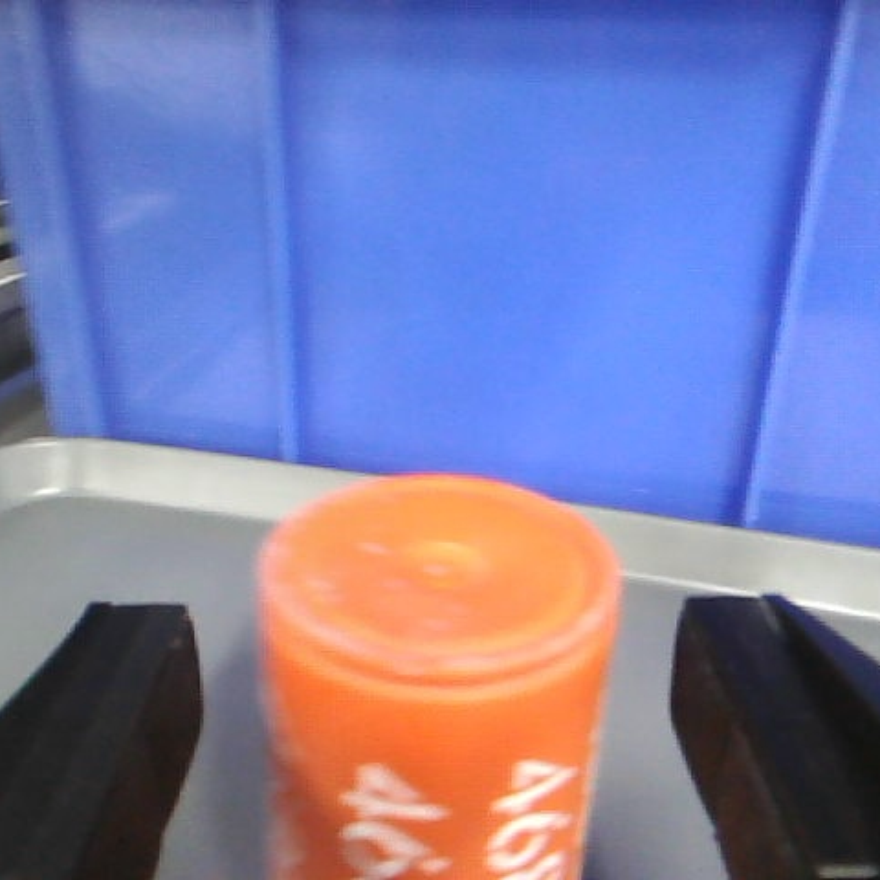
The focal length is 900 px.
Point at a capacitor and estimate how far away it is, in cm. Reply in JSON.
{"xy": [437, 642], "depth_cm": 10.2}
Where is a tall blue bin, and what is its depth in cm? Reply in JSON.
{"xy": [534, 241], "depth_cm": 24.2}
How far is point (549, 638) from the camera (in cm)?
10.4
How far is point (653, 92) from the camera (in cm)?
22.0
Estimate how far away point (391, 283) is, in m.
0.255
